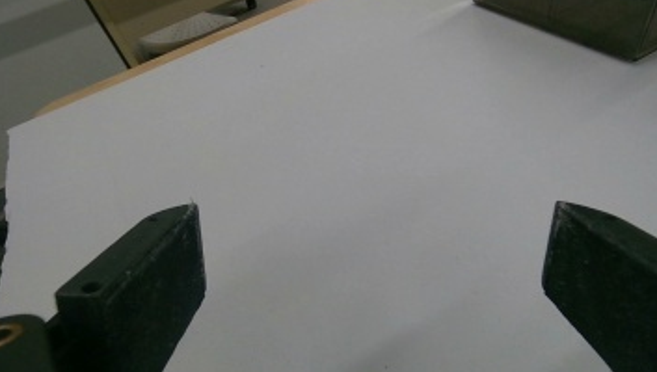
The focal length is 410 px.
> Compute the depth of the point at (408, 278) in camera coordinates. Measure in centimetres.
Somewhere near 16.4 centimetres.
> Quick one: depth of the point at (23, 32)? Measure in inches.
Depth: 42.8 inches.
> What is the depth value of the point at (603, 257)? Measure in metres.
The depth is 0.075 metres.
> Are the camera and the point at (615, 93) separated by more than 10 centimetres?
yes
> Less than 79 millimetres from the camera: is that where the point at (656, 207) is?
no
